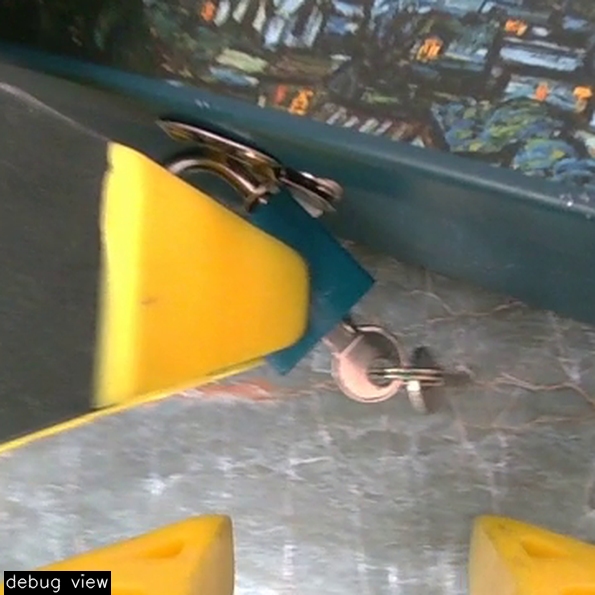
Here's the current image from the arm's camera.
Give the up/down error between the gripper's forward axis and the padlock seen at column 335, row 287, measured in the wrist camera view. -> Jog 2.6 centimeters up.
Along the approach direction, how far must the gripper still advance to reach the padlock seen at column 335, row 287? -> Close to 3.4 centimeters.
